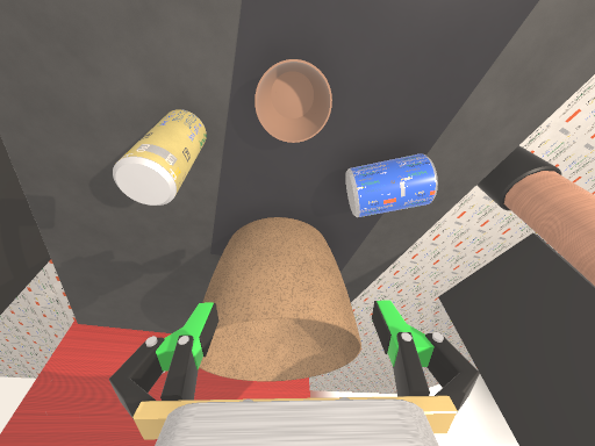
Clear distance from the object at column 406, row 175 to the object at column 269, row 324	0.08 metres
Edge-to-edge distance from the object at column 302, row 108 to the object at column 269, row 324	0.15 metres
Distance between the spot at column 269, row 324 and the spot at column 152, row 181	0.39 metres
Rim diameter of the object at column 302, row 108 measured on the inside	0.08 metres
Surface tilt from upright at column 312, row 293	2 deg
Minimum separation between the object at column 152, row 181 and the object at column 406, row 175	0.20 metres
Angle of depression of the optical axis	47 deg
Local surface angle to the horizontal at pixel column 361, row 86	0 deg
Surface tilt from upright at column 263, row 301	1 deg
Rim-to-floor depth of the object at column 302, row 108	0.04 metres
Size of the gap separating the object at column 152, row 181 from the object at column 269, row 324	0.14 metres
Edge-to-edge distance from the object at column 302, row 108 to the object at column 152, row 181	0.08 metres
